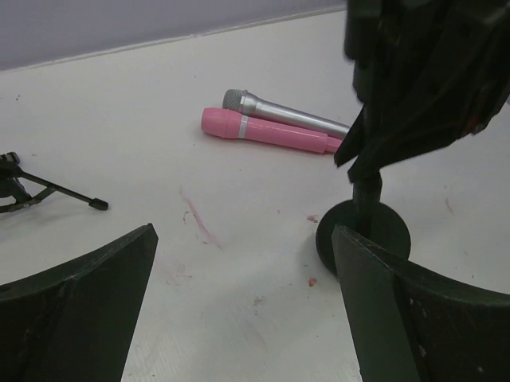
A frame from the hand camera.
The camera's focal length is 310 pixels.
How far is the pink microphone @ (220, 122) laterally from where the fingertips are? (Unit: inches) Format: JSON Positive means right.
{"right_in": -2.0}

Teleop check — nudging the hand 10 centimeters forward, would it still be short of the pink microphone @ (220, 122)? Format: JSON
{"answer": true}

